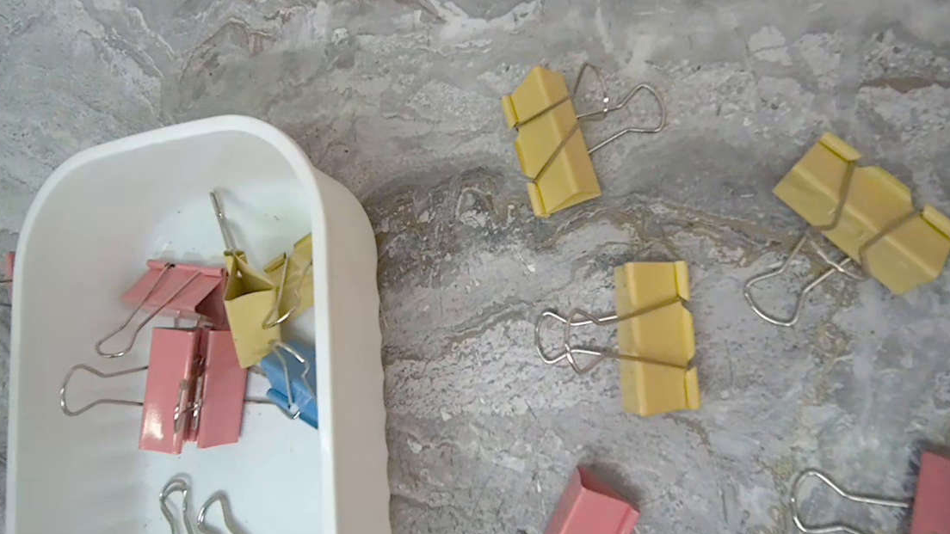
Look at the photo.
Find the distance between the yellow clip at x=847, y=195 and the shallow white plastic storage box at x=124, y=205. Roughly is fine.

0.31 m

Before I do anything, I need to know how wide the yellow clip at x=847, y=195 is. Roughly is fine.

0.03 m

